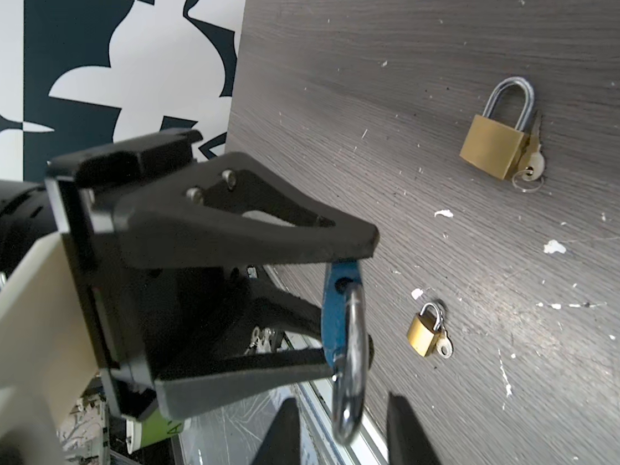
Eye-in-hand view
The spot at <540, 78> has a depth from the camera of 18.8 centimetres.
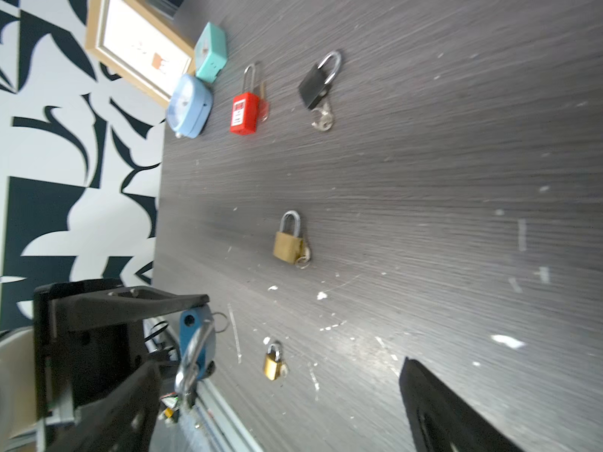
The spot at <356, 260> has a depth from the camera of 22.4 centimetres.
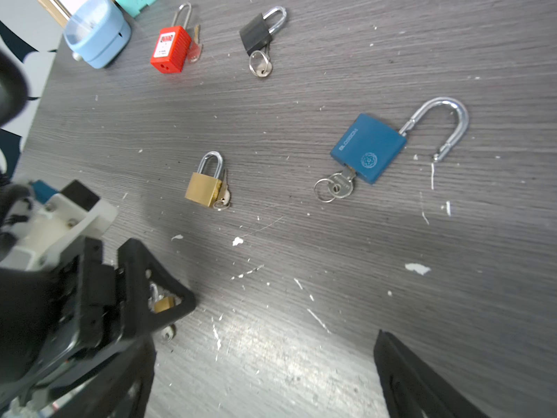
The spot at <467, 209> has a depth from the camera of 14.8 centimetres.
